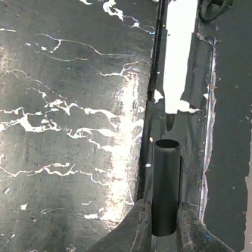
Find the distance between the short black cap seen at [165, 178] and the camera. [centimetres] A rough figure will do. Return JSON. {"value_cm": 13}
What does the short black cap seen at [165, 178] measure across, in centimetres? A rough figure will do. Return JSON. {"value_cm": 1}
